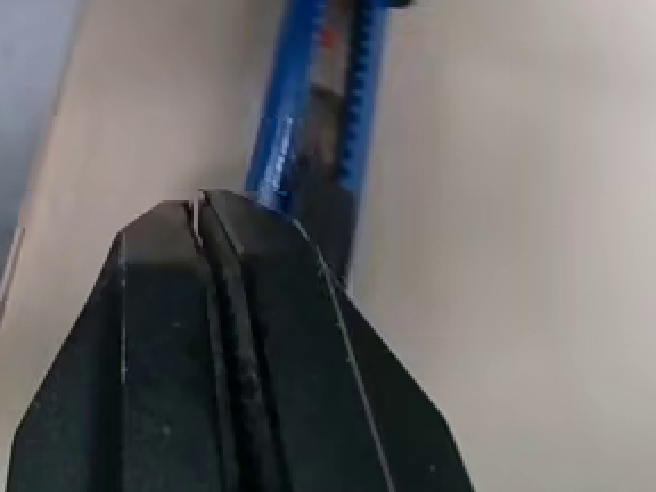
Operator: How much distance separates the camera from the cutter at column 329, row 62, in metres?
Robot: 0.123
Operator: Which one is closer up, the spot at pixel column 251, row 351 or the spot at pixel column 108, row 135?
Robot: spot at pixel column 251, row 351
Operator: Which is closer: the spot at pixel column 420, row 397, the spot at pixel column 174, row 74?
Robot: spot at pixel column 420, row 397
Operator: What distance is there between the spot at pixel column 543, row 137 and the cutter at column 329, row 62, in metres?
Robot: 0.038
